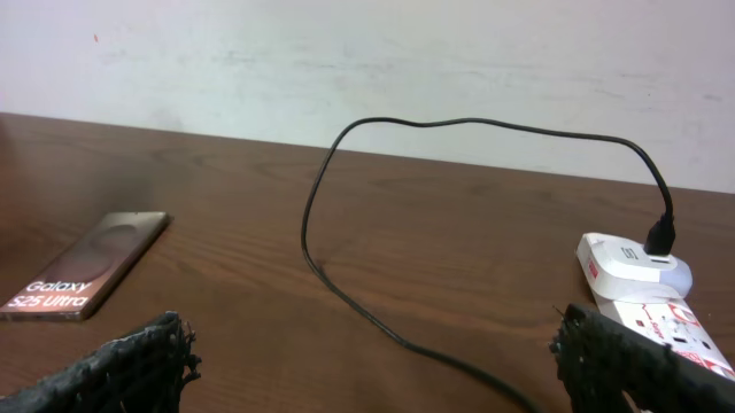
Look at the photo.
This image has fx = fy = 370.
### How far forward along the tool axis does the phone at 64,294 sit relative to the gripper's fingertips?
18.9 centimeters more.

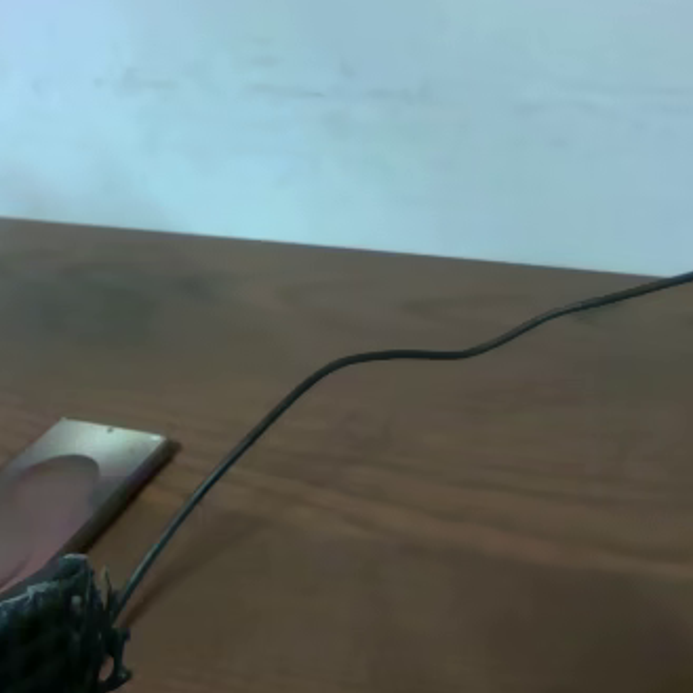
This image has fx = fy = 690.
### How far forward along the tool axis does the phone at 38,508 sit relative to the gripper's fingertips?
19.0 centimeters more.

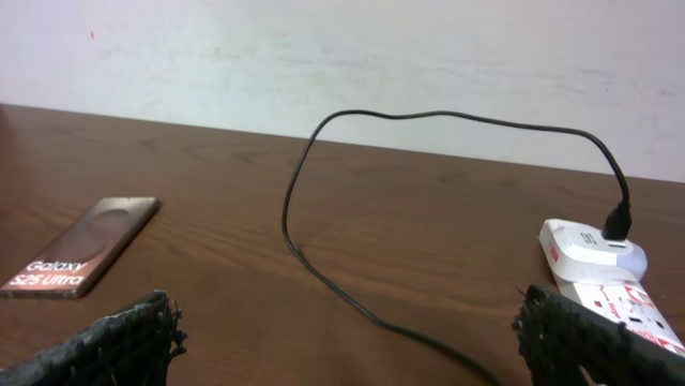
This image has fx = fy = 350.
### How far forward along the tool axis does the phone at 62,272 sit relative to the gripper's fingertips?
19.0 centimeters more.

